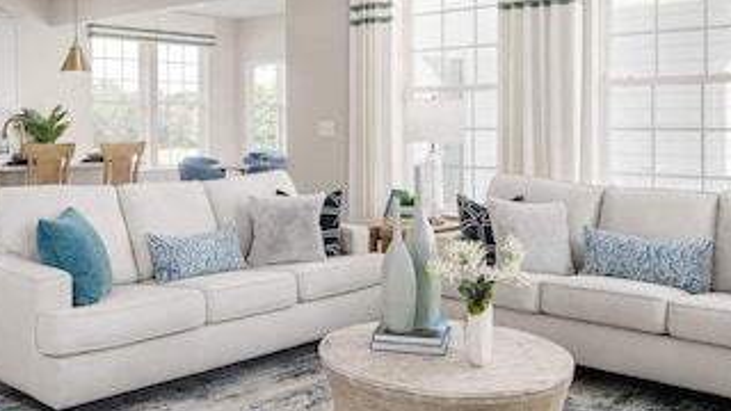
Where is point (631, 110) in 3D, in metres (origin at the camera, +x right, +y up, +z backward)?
(1.58, 0.57, -5.60)

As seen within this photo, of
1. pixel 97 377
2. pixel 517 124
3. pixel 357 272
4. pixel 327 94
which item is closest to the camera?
pixel 97 377

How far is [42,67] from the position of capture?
9377 millimetres

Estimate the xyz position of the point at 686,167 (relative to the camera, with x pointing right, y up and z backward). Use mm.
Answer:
(1835, 215, -5421)

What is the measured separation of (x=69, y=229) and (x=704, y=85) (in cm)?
370

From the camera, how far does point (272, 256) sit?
15.1 feet

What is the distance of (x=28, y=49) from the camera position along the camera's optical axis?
9.27m

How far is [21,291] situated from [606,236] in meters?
2.84

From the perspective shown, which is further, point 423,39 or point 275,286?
point 423,39

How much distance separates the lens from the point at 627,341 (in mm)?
4132

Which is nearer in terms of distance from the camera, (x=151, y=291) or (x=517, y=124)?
(x=151, y=291)

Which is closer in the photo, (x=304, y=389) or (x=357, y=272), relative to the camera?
(x=304, y=389)

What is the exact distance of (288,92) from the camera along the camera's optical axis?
7.03 metres

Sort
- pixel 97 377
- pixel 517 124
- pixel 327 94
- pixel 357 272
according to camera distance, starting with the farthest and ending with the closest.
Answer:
1. pixel 327 94
2. pixel 517 124
3. pixel 357 272
4. pixel 97 377

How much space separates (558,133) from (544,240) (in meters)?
1.12

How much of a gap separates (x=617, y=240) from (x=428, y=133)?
1.10m

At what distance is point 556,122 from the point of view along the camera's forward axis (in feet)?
18.3

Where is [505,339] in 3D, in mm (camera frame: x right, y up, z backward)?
(505, -494, -3321)

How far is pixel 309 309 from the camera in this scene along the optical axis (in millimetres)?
4482

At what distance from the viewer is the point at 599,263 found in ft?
14.9

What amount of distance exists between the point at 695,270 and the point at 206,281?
88.9 inches

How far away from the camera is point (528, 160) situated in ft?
18.7

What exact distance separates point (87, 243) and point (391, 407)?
1.57 meters
